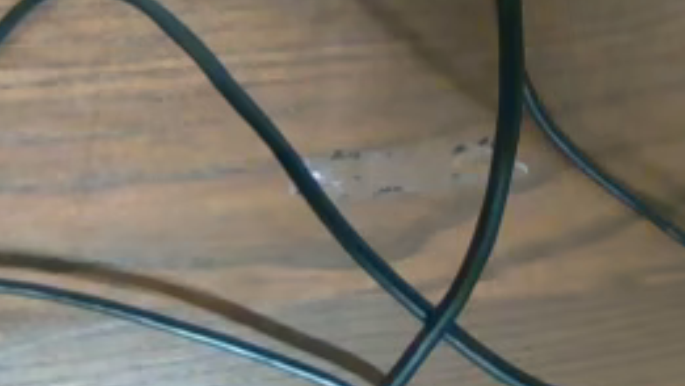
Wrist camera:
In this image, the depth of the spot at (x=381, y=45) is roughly 12 inches.
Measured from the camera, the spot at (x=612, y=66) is 12 inches away.
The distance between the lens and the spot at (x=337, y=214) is 11 inches.
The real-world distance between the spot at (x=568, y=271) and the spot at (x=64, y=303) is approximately 7 inches.
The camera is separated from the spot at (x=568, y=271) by 12 inches.
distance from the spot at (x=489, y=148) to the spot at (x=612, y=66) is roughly 2 inches
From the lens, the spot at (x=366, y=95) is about 12 inches away.
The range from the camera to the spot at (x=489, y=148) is 12 inches.
